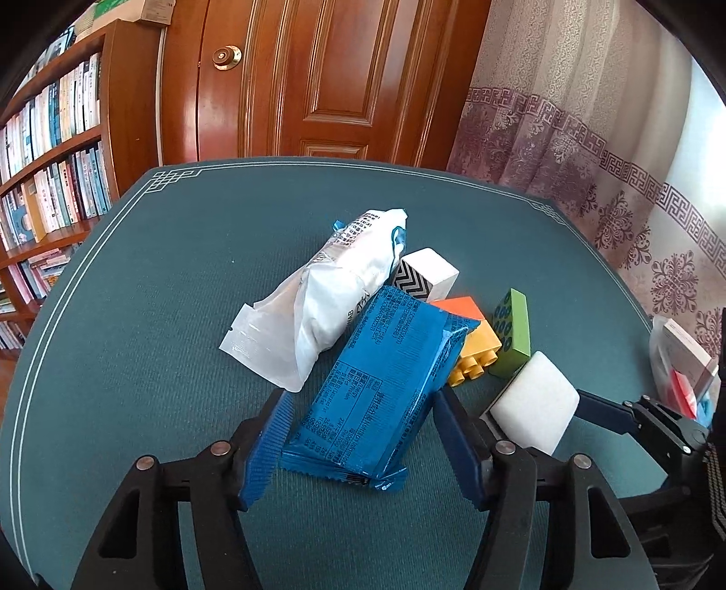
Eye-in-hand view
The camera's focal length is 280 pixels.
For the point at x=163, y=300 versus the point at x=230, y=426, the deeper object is the point at x=163, y=300.
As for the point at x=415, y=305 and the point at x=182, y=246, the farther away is the point at x=182, y=246.
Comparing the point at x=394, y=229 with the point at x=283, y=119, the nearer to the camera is the point at x=394, y=229.
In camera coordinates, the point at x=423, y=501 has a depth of 11.2cm.
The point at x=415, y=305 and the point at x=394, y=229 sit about 6.8cm from each other.
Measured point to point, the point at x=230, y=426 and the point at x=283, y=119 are 73.7cm apart.
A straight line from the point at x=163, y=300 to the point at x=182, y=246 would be 6.4cm long.
